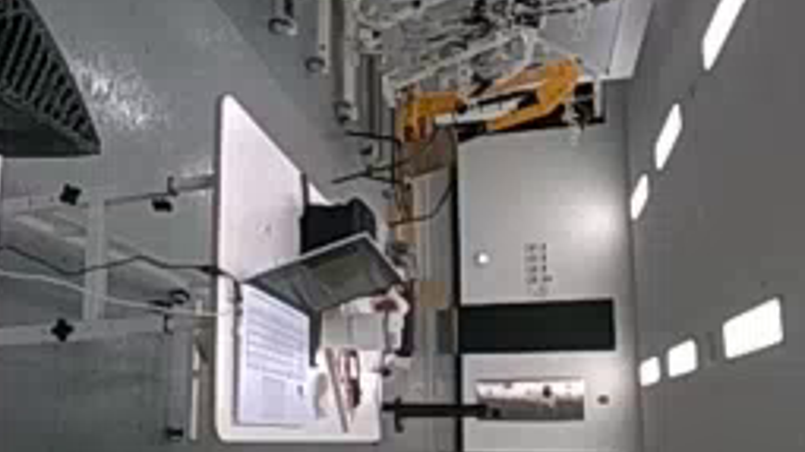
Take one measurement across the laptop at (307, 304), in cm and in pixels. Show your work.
Real size ~ 36.4 cm
Edge pixels: (237, 414), (354, 233)
Size in pixels = sqrt((354 - 237)**2 + (414 - 233)**2) = 216 px
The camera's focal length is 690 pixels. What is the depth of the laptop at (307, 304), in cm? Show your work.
Distance from the camera = focal length * real size / size in pixels = 690 * 36.4 / 216 = 116.3 cm
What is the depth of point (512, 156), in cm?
934.1
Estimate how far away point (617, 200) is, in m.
8.913
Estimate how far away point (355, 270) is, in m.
1.293
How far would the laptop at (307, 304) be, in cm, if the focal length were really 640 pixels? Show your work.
Distance from the camera = focal length * real size / size in pixels = 640 * 36.4 / 216 = 107.9 cm
